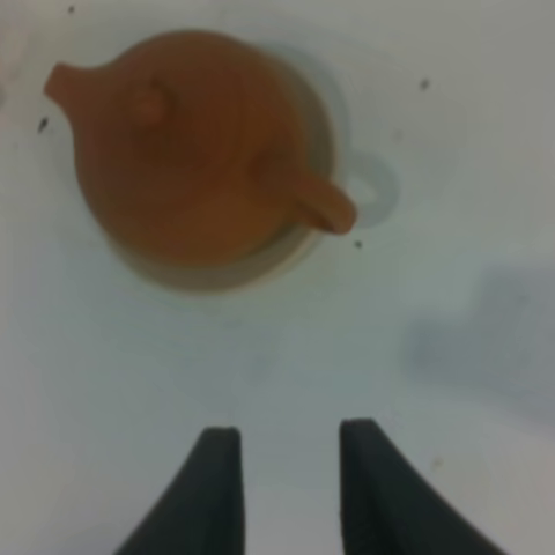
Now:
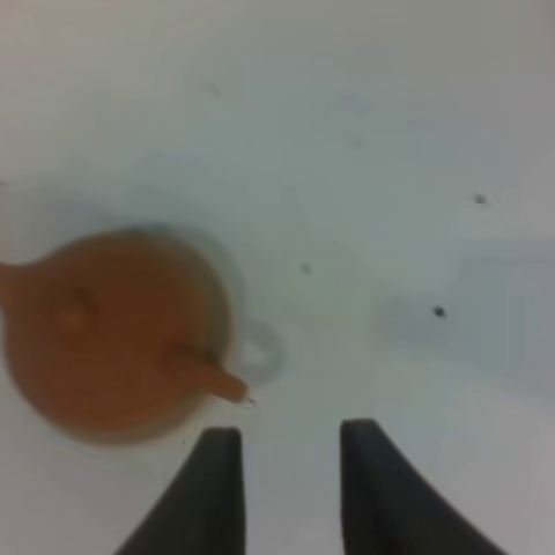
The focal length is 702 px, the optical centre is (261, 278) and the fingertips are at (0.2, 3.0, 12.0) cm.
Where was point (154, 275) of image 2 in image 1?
[243, 75]
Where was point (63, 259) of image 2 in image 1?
[137, 59]
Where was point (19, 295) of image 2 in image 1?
[88, 101]
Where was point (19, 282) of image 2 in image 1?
[88, 87]
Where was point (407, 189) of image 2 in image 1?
out of view
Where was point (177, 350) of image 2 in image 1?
[270, 157]
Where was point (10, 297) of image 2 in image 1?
[79, 104]
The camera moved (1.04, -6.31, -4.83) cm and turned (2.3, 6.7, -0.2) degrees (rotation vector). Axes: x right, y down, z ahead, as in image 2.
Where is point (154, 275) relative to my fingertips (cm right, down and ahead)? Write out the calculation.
In image 1: (243, 75)
Lens distortion: small
With the camera's turn undone = (243, 75) rotated by (-2.3, -6.7, 0.2) degrees = (162, 103)
Shift in y = 103 - 275 = -172 px
Pixels from centre = 103 - 278 = -175 px
Depth = (focal length * move down - pixels from centre * move ahead) / shift = (702 * (-6.31) - (-175) * (-4.83)) / (-172) = (-4429.62 - 845.25) / (-172) = -5274.87 / (-172) = 30.7 cm
Right of the camera = (x - centre x) * depth / focal length = (154 - 261) * 30.7 / 702 = -4.7 cm
Down from the camera = (y - centre y) * depth / focal length = (275 - 278) * 30.7 / 702 = -0.1 cm
From the fingertips = (right, down, depth) - fingertips = (-4.7, -0.1, 30.7) - (0.2, 3.0, 12.0) = (-4.9, -3.1, 18.7) cm
If I closed now, would that point be between the fingertips? no
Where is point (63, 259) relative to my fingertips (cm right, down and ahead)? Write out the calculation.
In image 1: (137, 59)
Lens distortion: small
With the camera's turn undone = (137, 59) rotated by (-2.3, -6.7, 0.2) degrees = (53, 83)
Shift in y = 83 - 259 = -176 px
Pixels from centre = 83 - 278 = -195 px
Depth = (focal length * move down - pixels from centre * move ahead) / shift = (702 * (-6.31) - (-195) * (-4.83)) / (-176) = (-4429.62 - 941.85) / (-176) = -5371.47 / (-176) = 30.5 cm
Right of the camera = (x - centre x) * depth / focal length = (63 - 261) * 30.5 / 702 = -8.6 cm
Down from the camera = (y - centre y) * depth / focal length = (259 - 278) * 30.5 / 702 = -0.8 cm
From the fingertips = (right, down, depth) - fingertips = (-8.6, -0.8, 30.5) - (0.2, 3.0, 12.0) = (-8.8, -3.8, 18.5) cm
If I closed now, would that point be between the fingertips? no
